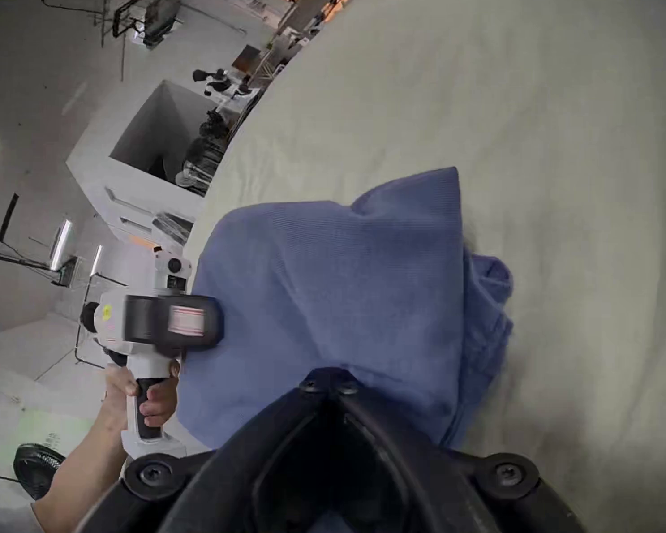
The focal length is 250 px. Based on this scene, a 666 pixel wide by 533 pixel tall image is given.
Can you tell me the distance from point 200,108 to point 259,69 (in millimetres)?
1590

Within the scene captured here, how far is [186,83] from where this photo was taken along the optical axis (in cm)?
352.1

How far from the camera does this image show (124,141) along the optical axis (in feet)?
10.453

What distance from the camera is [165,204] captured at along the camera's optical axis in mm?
3622

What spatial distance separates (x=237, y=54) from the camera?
403.3 cm

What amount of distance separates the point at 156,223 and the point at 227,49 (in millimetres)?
4070

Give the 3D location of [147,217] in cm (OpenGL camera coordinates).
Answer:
(-344.3, 89.6, -385.9)

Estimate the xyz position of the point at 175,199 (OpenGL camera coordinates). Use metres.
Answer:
(-2.672, 1.130, -3.698)

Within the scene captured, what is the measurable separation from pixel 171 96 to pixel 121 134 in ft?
4.696

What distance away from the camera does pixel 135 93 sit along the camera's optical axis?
2979mm

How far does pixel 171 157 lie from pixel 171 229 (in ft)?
8.896

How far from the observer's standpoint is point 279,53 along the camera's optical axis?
430.3 cm

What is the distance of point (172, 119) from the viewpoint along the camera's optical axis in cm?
433.1

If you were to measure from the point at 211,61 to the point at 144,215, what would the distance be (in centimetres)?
346.6

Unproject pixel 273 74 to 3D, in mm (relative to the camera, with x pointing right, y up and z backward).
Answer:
(-976, 3180, -3358)

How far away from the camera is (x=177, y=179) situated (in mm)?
3665

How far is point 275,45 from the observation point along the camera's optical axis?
410.0 centimetres
